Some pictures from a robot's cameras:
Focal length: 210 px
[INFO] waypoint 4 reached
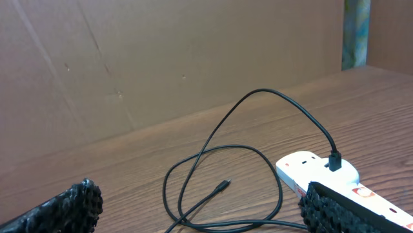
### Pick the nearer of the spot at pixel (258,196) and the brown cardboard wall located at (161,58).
The spot at pixel (258,196).

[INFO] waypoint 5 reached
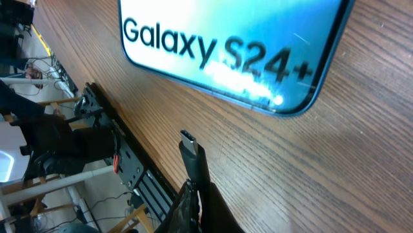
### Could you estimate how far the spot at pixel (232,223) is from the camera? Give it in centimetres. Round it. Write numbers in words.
Six centimetres.

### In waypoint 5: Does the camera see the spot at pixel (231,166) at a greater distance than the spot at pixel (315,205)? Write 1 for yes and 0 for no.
1

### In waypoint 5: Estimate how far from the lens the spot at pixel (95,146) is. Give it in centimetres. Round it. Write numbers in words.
Thirty-five centimetres.

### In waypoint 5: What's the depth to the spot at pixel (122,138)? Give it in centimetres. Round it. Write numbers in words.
Thirty-nine centimetres.

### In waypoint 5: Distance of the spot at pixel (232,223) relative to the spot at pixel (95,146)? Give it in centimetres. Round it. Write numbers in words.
Thirty-five centimetres.

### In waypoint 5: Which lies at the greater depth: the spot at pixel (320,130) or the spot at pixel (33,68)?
The spot at pixel (33,68).

